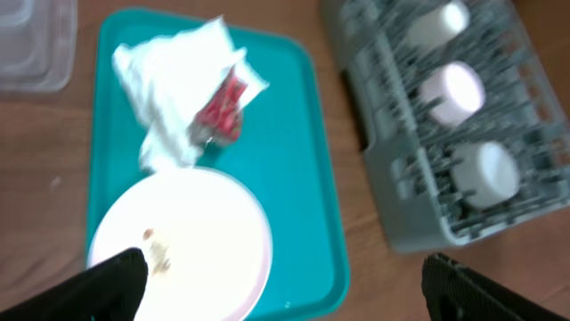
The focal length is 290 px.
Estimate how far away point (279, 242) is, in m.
0.377
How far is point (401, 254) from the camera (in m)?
0.458
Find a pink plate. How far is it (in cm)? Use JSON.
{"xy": [191, 203], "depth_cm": 33.8}
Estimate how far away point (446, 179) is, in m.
0.505
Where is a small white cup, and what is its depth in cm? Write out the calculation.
Position in the image: (485, 174)
Endpoints: (473, 143), (497, 204)
Size in pixels = √((497 - 473)² + (204 - 143)²) = 66 px
Physical size ≈ 10.6 cm
Distance = focal length × physical size / size in pixels = 290 × 10.6 / 66 = 46.6 cm
